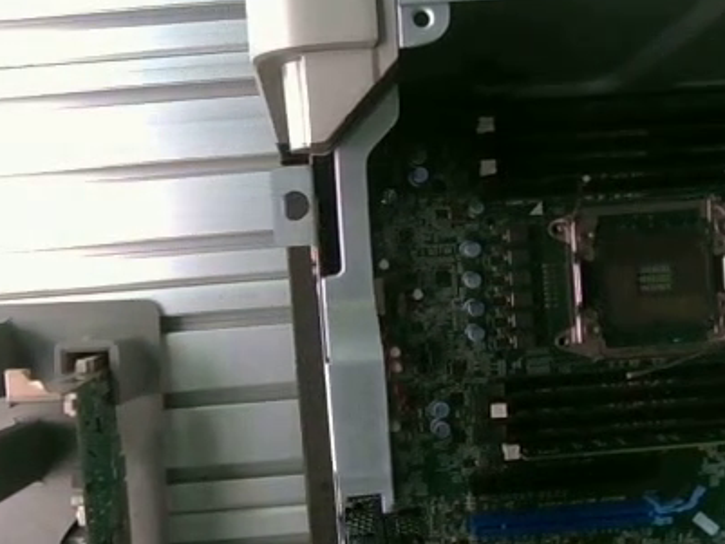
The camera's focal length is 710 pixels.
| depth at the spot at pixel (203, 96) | 0.37 m. |
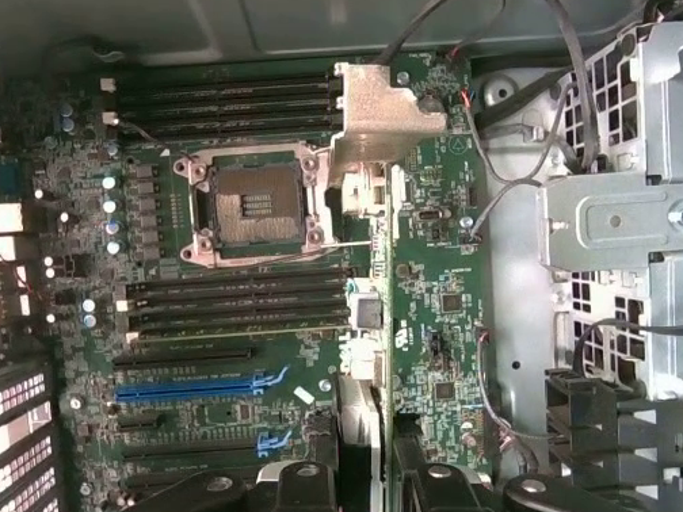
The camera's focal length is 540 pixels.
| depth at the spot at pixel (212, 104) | 0.34 m. |
